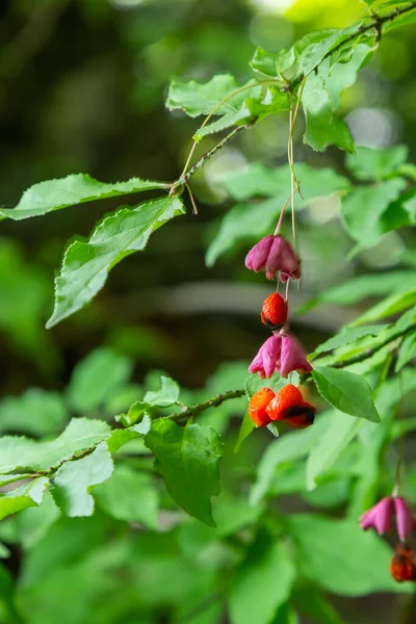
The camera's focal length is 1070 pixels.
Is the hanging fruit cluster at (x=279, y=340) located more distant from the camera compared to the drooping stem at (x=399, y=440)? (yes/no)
no
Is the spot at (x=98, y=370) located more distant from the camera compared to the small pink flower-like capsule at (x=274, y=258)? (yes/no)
yes
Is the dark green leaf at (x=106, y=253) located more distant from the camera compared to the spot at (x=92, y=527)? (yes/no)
no
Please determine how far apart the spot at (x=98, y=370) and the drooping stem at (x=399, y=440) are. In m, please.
0.176 meters
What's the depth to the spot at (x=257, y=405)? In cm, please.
23.3 centimeters
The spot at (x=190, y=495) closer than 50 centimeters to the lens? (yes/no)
yes
